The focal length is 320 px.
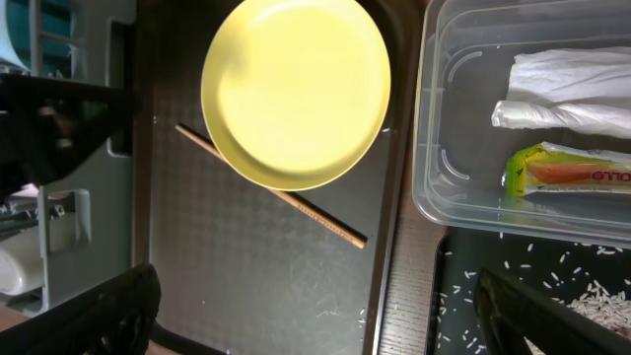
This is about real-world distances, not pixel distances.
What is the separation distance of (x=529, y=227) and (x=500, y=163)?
5.2 centimetres

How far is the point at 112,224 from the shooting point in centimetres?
37.0

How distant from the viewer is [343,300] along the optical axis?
12.22 inches

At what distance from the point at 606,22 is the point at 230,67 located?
30.3 centimetres

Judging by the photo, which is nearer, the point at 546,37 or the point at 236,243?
the point at 546,37

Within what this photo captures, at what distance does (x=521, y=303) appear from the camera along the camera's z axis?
0.073 meters

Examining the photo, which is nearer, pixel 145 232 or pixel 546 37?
pixel 546 37

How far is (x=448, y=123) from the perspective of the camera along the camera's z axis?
26.0cm

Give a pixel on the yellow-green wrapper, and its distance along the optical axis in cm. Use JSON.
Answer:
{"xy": [566, 170], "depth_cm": 21.9}

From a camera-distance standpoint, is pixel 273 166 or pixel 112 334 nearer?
pixel 112 334

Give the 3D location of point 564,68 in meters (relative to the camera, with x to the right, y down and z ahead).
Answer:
(0.173, -0.074, 0.217)

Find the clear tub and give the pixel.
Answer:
[446,117]

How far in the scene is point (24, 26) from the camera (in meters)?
0.289

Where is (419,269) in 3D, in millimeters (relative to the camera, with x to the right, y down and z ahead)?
(95, 83, 283)

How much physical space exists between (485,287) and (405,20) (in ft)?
0.799

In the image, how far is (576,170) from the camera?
0.712 ft

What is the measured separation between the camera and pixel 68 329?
66mm

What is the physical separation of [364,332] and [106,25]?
1.355 feet

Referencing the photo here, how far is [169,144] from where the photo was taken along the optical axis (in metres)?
0.365
